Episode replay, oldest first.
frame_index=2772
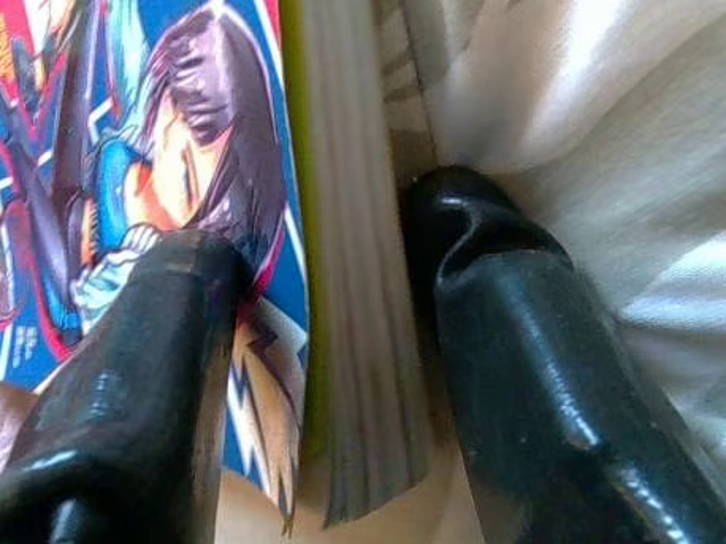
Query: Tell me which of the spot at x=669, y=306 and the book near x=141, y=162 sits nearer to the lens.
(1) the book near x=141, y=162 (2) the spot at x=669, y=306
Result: (2)
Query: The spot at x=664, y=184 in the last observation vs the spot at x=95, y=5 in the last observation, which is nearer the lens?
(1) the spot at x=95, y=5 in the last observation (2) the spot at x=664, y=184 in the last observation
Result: (2)
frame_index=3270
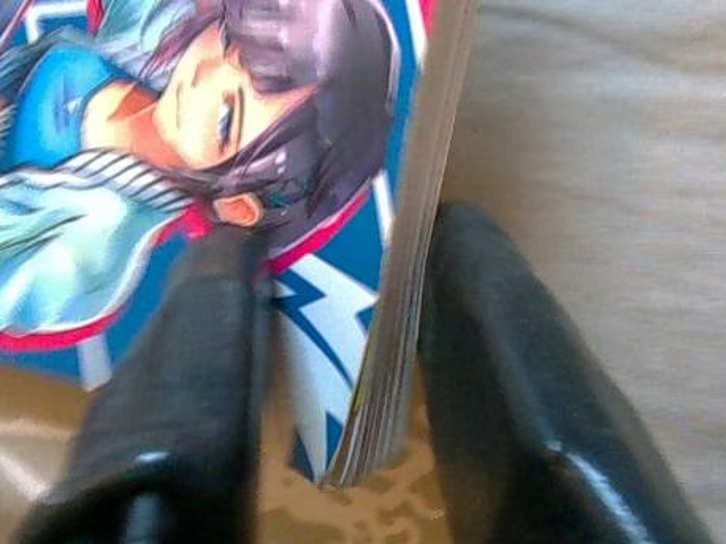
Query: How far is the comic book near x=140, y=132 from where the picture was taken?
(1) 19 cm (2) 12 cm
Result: (2)
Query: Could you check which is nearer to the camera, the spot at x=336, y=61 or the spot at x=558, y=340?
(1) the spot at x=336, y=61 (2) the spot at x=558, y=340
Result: (2)
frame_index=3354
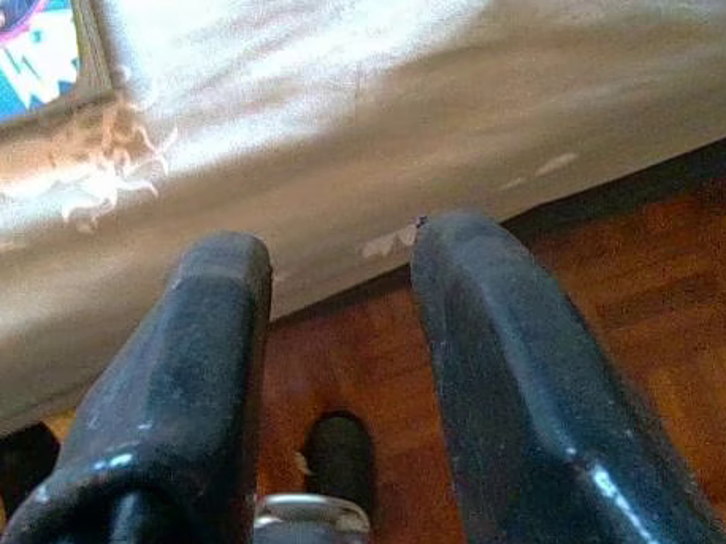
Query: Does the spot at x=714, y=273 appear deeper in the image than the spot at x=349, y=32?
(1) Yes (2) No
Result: (1)
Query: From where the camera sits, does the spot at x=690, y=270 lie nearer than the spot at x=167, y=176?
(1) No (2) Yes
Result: (1)
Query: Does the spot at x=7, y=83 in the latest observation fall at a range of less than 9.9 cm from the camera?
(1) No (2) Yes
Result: (1)
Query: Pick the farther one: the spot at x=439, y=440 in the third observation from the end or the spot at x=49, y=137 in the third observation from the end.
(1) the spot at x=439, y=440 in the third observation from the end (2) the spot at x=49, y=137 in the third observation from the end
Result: (2)
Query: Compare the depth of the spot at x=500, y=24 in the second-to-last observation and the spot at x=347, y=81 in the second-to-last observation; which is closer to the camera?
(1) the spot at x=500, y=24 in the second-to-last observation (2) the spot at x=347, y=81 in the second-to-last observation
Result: (2)
